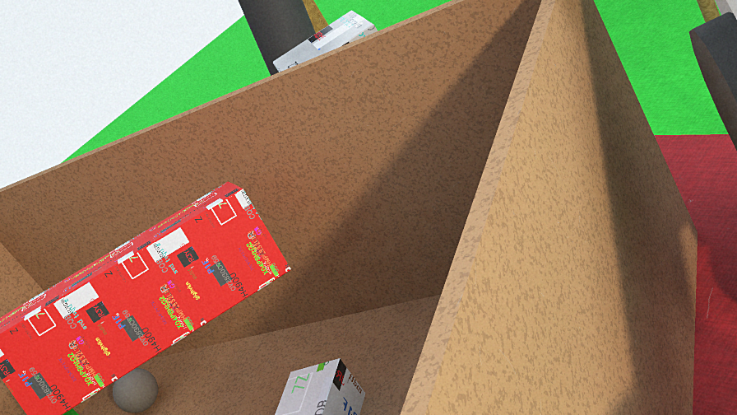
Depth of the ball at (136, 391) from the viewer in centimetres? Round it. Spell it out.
Seventy-eight centimetres.
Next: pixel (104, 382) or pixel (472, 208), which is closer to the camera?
Pixel (472, 208).
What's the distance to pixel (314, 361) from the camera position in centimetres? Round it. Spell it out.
Seventy-three centimetres.
